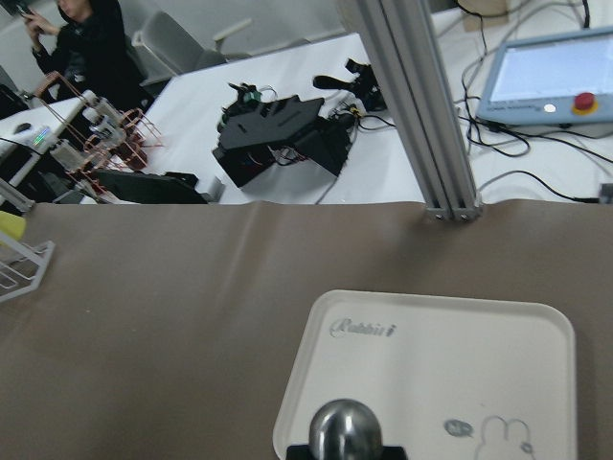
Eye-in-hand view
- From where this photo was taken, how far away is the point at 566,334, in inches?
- Estimated at 17.9 in.
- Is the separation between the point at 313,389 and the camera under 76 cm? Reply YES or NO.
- YES
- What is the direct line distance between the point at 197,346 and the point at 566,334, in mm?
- That's roughly 489 mm.
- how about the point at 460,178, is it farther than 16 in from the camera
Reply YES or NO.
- YES
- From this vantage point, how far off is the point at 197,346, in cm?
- 67.2 cm or so.
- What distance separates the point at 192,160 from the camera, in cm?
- I'd say 122.1 cm.
